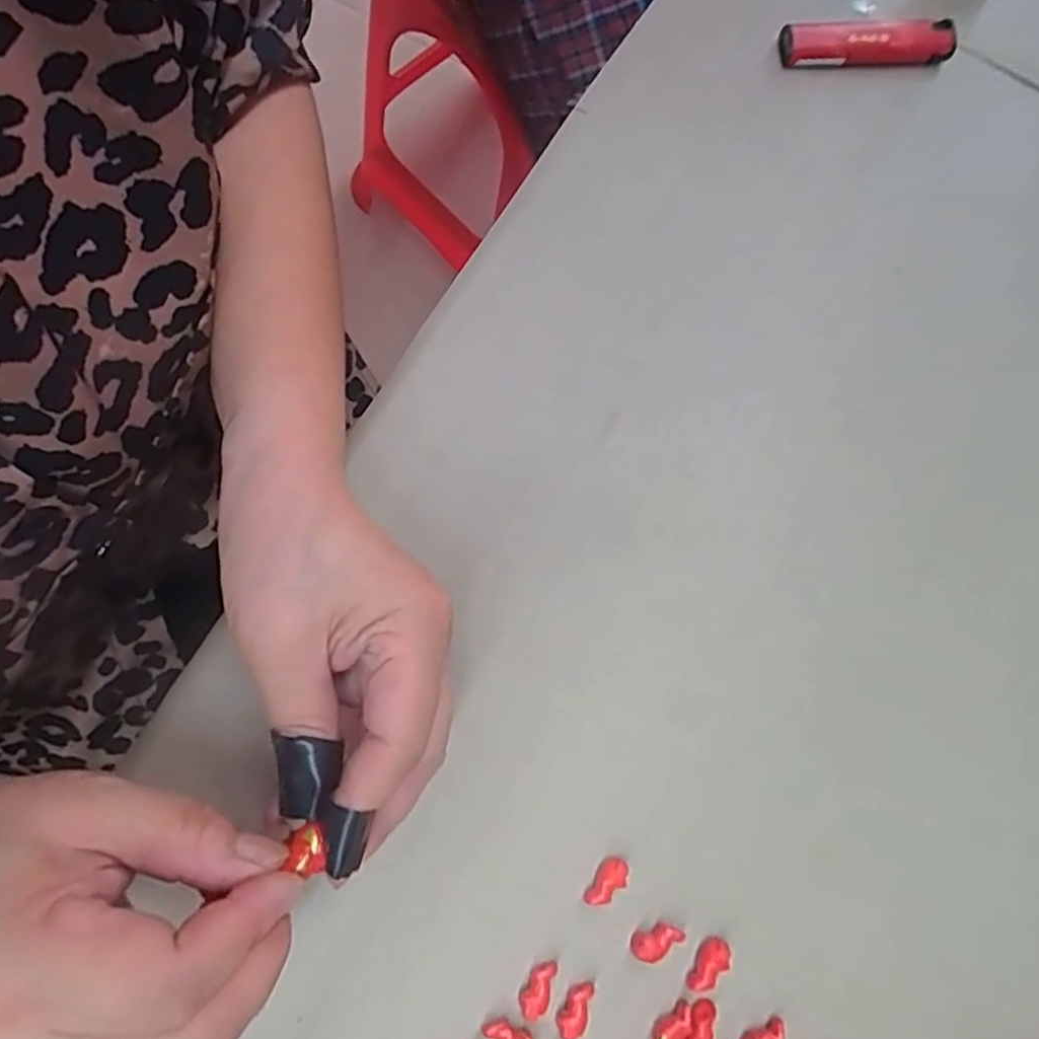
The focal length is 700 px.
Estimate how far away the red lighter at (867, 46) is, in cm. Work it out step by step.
Edges: (777, 46), (956, 42)
Physical size ~ 8.1 cm
Size in the image = sqrt((956 - 777)**2 + (46 - 42)**2) = 179 px
Distance from the camera = focal length * physical size / size in the image = 700 * 8.1 / 179 = 31.7 cm
